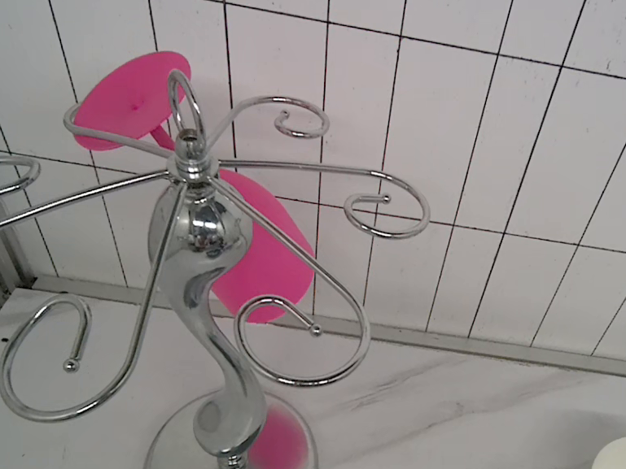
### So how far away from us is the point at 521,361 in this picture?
around 59.8cm

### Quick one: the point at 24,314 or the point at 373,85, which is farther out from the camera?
the point at 24,314

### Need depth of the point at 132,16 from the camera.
around 46.9cm

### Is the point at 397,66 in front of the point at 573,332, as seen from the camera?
yes

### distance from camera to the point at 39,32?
around 49.0cm

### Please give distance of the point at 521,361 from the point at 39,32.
around 54.6cm

